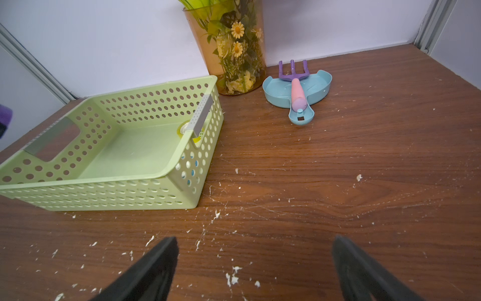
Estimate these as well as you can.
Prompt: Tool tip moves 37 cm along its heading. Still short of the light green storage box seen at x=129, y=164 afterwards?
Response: Nope

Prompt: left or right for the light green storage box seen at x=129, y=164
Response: left

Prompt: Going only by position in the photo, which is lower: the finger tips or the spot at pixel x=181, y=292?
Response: The spot at pixel x=181, y=292

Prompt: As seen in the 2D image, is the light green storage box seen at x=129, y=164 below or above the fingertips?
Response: Above

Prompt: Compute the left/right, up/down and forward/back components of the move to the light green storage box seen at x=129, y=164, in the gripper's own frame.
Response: Left 23.9 cm; down 8.1 cm; forward 22.1 cm

